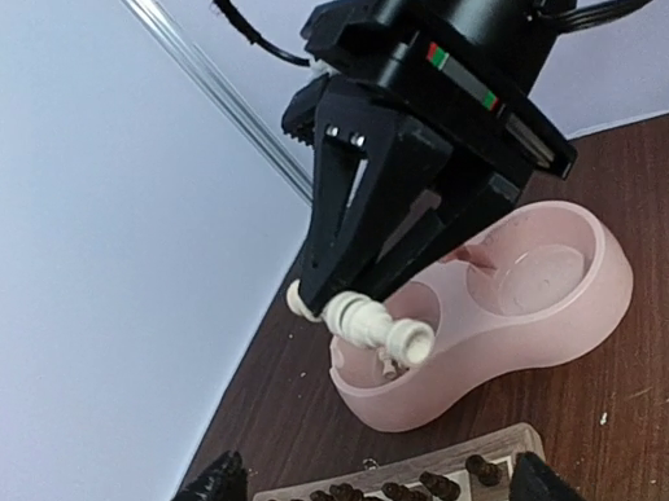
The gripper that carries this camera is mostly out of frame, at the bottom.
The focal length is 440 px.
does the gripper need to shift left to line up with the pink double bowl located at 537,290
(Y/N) N.
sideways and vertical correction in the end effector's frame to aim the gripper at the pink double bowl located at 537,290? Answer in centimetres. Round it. right: 15 and down: 10
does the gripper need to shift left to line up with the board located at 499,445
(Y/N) N.
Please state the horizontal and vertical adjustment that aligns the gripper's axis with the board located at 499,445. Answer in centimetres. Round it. right: 9 and down: 16
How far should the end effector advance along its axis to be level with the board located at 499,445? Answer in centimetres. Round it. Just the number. 14
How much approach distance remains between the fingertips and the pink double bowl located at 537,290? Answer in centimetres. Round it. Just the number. 27
